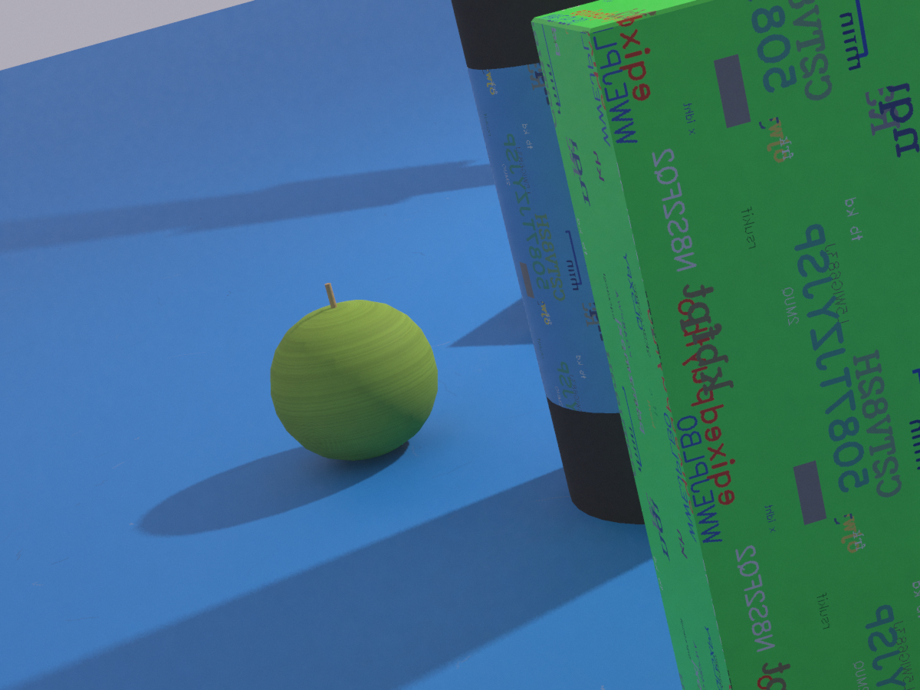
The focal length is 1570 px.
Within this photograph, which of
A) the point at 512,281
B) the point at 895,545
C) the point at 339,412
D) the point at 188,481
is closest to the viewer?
the point at 895,545

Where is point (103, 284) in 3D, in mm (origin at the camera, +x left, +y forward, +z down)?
(258, 1133, -44)

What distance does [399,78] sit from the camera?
1939 millimetres

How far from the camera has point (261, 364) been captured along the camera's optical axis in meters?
0.821

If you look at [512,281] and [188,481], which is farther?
[512,281]

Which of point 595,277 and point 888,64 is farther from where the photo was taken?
point 595,277

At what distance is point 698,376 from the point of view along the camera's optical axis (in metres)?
0.325

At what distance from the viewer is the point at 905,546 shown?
343mm

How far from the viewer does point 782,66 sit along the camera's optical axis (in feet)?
1.024

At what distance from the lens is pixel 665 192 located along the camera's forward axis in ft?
1.031

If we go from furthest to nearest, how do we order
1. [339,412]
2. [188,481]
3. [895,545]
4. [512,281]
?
[512,281]
[188,481]
[339,412]
[895,545]

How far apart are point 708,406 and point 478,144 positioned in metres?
1.012

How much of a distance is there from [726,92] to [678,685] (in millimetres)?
174

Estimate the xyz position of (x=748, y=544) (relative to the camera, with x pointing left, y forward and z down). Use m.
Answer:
(-0.062, 0.336, 0.043)

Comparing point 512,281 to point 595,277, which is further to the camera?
point 512,281

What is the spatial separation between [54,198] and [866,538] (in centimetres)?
142.6

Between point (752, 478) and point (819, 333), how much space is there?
3.4cm

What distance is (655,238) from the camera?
12.45 inches

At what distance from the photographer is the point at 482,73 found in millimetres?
492

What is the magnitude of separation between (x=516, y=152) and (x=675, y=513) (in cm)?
17.5

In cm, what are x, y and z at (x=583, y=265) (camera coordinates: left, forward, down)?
(-3.9, 49.1, -2.5)

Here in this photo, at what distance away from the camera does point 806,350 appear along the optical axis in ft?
1.076

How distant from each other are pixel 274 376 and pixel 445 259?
334mm
